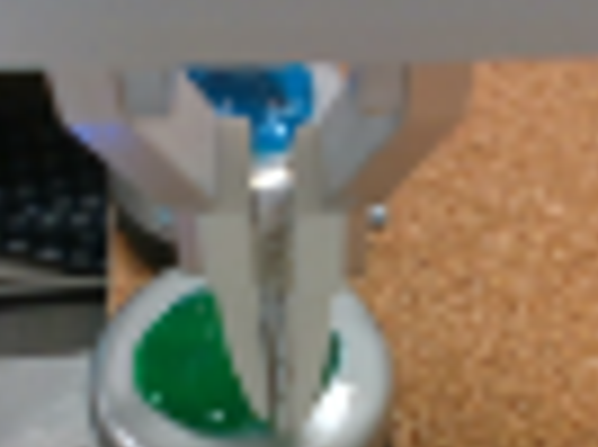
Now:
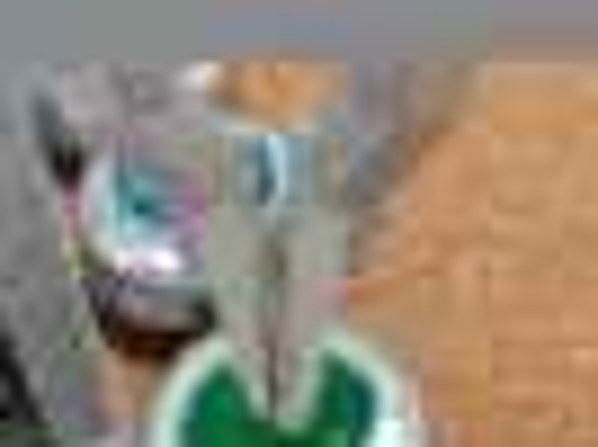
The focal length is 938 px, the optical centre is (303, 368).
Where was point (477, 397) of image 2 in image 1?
[467, 380]
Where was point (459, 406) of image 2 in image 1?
[445, 385]
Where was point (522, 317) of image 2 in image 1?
[539, 309]
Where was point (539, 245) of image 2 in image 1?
[582, 239]
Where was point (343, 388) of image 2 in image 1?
hidden
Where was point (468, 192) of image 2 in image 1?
[526, 169]
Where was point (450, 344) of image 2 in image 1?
[457, 321]
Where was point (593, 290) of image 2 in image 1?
out of view
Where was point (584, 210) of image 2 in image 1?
out of view
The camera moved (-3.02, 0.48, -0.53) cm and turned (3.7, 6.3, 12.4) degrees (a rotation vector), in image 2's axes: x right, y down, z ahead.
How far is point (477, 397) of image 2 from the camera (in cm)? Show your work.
In image 1: (467, 380)
Lens distortion: small
Without the rotation = (467, 380) rotated by (-3.7, -6.3, -12.4) degrees = (369, 416)
Parallax in x = 369 - 477 = -108 px
Pixels from centre = 369 - 303 = 66 px
Depth = (focal length * move right - pixels from centre * move ahead) / parallax = (938 * (-3.02) - 66 * (-0.53)) / (-108) = (-2832.76 - (-34.98)) / (-108) = -2797.78 / (-108) = 25.9 cm
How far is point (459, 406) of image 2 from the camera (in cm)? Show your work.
In image 1: (445, 385)
Lens distortion: small
Without the rotation = (445, 385) rotated by (-3.7, -6.3, -12.4) degrees = (349, 425)
Parallax in x = 349 - 459 = -110 px
Pixels from centre = 349 - 303 = 46 px
Depth = (focal length * move right - pixels from centre * move ahead) / parallax = (938 * (-3.02) - 46 * (-0.53)) / (-110) = (-2832.76 - (-24.38)) / (-110) = -2808.38 / (-110) = 25.5 cm
